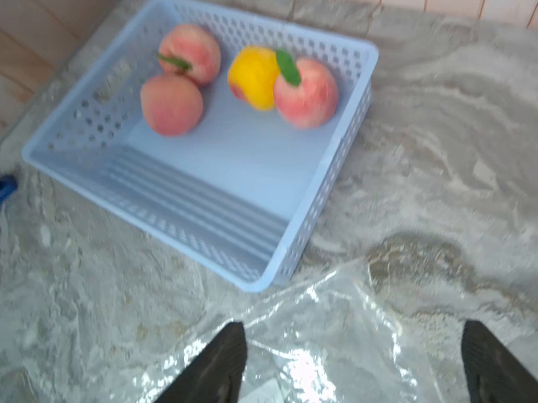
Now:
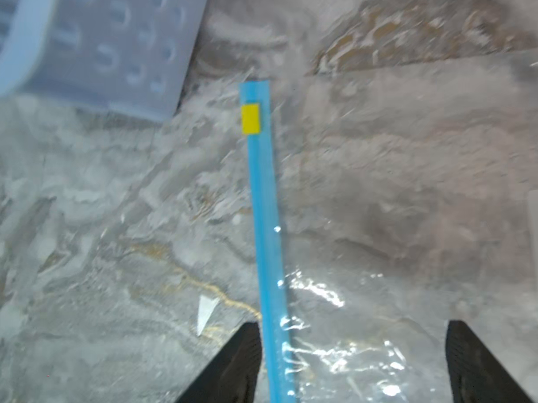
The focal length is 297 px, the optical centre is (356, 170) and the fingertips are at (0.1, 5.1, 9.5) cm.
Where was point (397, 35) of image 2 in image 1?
[400, 257]
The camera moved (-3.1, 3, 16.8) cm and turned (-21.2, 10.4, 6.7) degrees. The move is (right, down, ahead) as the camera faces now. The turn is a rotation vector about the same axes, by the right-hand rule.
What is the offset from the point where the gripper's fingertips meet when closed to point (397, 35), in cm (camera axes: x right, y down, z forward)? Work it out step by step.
In image 1: (400, 257)
Lens distortion: small, but non-square pixels can throw off triangulation
Estimated depth ≈ 15.8 cm
Right of the camera ≈ 2.2 cm
Down from the camera ≈ -6.7 cm
Offset = (right, down, depth) − fingertips = (2.2, -6.7, 15.8) − (0.1, 5.1, 9.5) = (2.1, -11.8, 6.3) cm
Between the fingers? no
